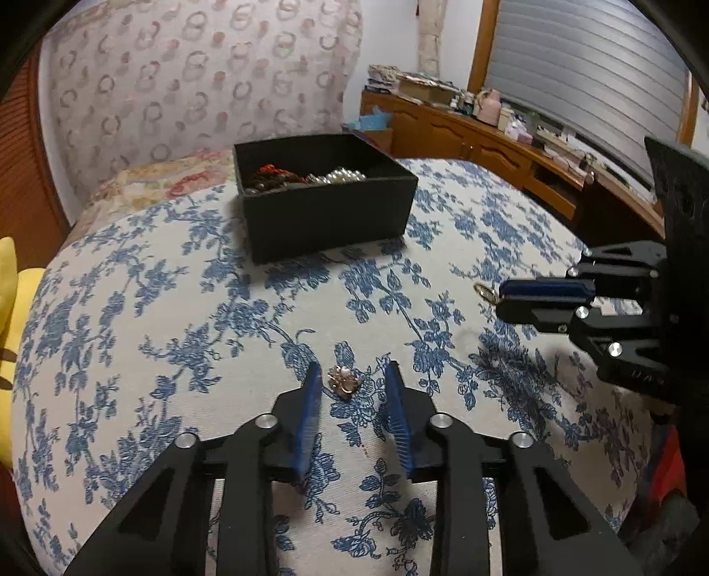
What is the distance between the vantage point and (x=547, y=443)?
11.9 cm

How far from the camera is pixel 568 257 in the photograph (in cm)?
26.0

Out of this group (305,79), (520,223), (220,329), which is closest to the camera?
(220,329)

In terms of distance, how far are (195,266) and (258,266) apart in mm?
52

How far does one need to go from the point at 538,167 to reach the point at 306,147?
1.30m

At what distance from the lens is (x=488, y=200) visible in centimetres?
31.8

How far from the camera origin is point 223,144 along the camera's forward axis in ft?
5.20

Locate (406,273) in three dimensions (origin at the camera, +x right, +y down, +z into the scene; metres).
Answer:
(0.039, -0.021, 0.199)

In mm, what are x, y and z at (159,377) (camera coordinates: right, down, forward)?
(-112, 43, 123)

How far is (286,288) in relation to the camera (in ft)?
0.58

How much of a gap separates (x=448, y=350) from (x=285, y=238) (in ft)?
0.43

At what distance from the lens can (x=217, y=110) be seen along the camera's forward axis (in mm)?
1363

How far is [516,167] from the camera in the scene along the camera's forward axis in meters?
1.06

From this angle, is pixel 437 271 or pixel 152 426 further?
pixel 437 271

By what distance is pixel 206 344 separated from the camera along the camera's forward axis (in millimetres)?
143

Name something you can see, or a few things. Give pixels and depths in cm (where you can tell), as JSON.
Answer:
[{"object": "black open box", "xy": [328, 208], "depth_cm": 17.7}, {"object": "small rose-gold flower ornament", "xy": [342, 381], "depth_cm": 13.2}, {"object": "wooden sideboard", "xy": [488, 142], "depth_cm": 113.5}, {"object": "floral cover", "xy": [169, 182], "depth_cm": 87.7}, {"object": "ring", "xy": [485, 293]}]

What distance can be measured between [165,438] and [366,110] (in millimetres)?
2383
